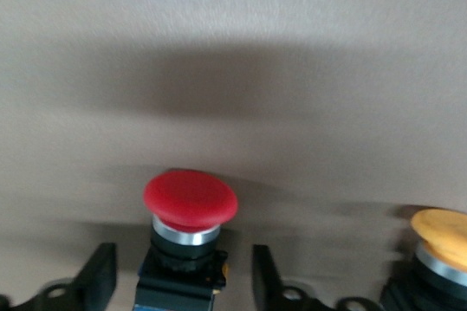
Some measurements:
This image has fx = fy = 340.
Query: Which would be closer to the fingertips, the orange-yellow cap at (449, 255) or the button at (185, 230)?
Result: the button
